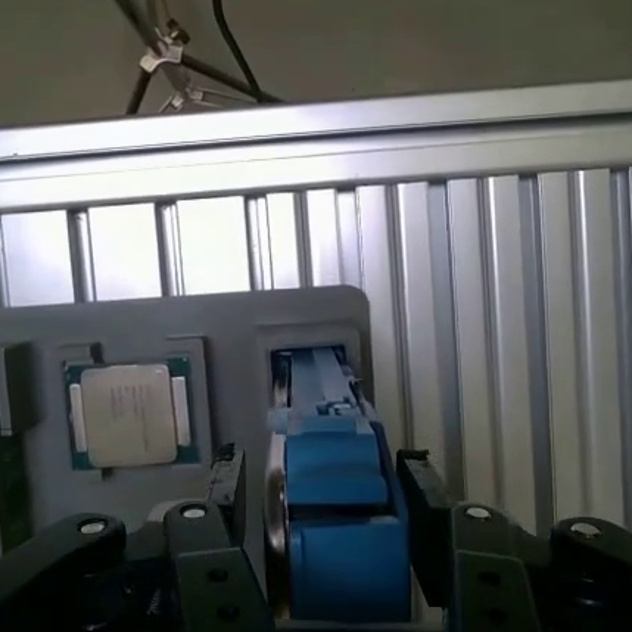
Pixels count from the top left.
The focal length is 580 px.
**Question:** What width must the gripper clear to close on the square silver processor chip?
**Answer:** approx. 3.8 cm

